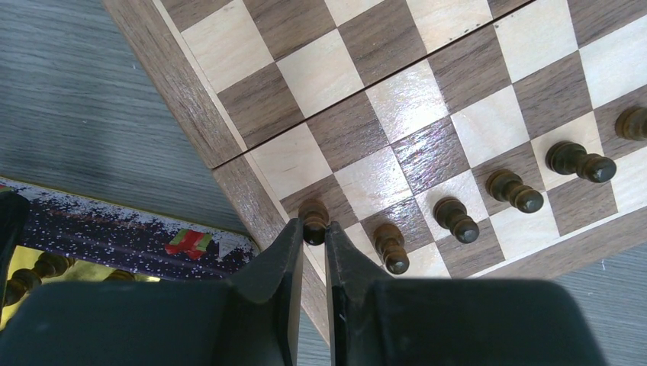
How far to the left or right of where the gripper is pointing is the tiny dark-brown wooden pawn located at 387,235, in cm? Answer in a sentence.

The lateral move that lines the hand up with the tiny dark-brown wooden pawn located at 387,235 is 3.7 cm right.

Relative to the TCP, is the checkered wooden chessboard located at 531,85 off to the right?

Yes

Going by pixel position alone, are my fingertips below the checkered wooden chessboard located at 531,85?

Yes.

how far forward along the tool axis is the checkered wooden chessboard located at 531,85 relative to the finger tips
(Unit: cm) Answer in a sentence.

The remaining forward travel before the fingers are even with the checkered wooden chessboard located at 531,85 is 4.9 cm.

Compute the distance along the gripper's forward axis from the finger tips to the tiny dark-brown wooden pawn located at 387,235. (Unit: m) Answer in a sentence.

To be level with the tiny dark-brown wooden pawn located at 387,235, the gripper must still advance 0.005 m.

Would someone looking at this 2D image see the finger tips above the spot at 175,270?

Yes.

